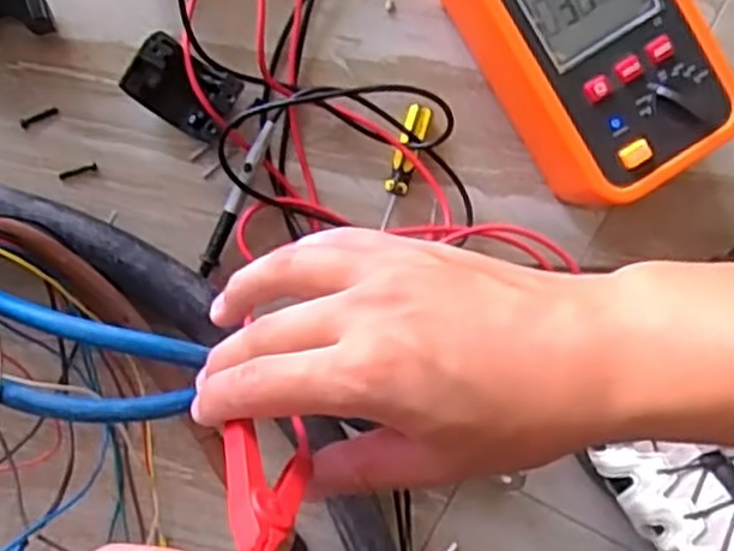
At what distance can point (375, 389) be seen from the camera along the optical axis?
264mm

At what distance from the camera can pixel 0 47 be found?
457mm

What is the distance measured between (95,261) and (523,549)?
0.315 m

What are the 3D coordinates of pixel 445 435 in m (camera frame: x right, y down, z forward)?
(0.025, 0.052, 0.272)

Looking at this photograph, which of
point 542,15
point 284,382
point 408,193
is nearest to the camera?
point 284,382

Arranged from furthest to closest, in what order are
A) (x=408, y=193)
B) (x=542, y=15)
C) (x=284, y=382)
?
(x=408, y=193) > (x=542, y=15) > (x=284, y=382)

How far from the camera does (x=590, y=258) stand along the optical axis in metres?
0.525

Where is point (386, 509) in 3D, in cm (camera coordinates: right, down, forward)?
(1.1, 13.8, 49.5)

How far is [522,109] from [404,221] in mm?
93

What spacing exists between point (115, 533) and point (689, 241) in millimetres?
393

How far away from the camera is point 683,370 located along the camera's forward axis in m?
0.255

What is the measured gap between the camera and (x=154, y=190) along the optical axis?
47.8 centimetres

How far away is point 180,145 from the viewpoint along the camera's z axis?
480 millimetres

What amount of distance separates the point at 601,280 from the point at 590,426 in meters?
0.049

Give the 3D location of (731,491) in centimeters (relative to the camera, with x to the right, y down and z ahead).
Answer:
(19.5, 11.6, 46.5)

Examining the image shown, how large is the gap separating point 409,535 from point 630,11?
1.052 feet

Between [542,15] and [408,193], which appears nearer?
[542,15]

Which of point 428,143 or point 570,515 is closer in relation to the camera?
point 428,143

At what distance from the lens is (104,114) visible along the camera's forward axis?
0.473m

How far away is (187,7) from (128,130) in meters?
0.078

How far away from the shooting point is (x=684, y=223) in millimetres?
534

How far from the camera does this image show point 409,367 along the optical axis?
0.868 ft

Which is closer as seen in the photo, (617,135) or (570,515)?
(617,135)
